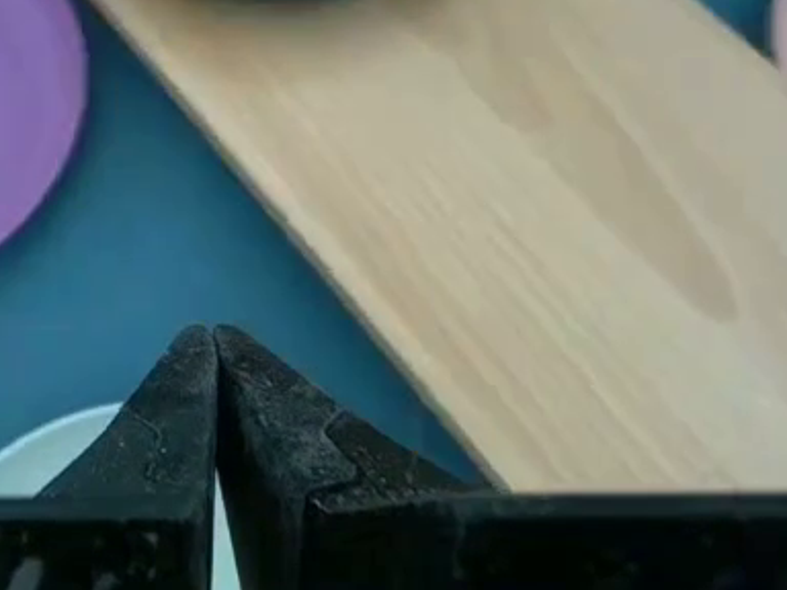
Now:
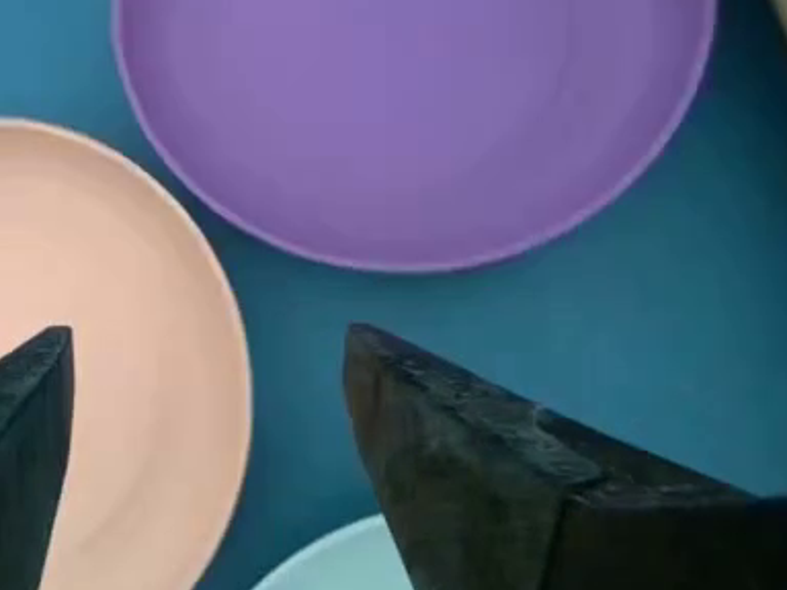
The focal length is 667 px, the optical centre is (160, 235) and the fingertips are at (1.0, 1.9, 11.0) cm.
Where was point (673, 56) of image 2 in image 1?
[65, 75]
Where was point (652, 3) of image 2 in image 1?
[46, 46]
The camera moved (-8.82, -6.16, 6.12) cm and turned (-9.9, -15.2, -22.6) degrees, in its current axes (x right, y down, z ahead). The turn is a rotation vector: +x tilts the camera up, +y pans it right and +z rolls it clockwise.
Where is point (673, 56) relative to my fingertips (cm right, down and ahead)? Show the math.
In image 1: (65, 75)
Lens distortion: small
Corrected for the turn = (65, 75) rotated by (9.9, 15.2, 22.6) degrees = (336, -44)
Shift in x = 336 - 673 = -337 px
Pixels from centre = 336 - 160 = 176 px
Depth = (focal length * move right - pixels from centre * move ahead) / shift = (667 * (-8.82) - 176 * 6.12) / (-337) = (-5882.94 - 1077.12) / (-337) = -6960.06 / (-337) = 20.7 cm
Right of the camera: about 16.2 cm
Down from the camera: about -5.6 cm
From the fingertips = (right, down, depth) - fingertips = (16.2, -5.6, 20.7) - (1.0, 1.9, 11.0) = (15.2, -7.5, 9.7) cm
Between the fingers? no
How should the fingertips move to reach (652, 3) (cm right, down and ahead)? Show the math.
In image 1: (46, 46)
Lens distortion: small
Corrected for the turn = (46, 46) rotated by (9.9, 15.2, 22.6) degrees = (330, -82)
Shift in x = 330 - 652 = -322 px
Pixels from centre = 330 - 160 = 170 px
Depth = (focal length * move right - pixels from centre * move ahead) / shift = (667 * (-8.82) - 170 * 6.12) / (-322) = (-5882.94 - 1040.4) / (-322) = -6923.34 / (-322) = 21.5 cm
Right of the camera: about 16.1 cm
Down from the camera: about -7.6 cm
From the fingertips = (right, down, depth) - fingertips = (16.1, -7.6, 21.5) - (1.0, 1.9, 11.0) = (15.1, -9.5, 10.5) cm
Between the fingers? no
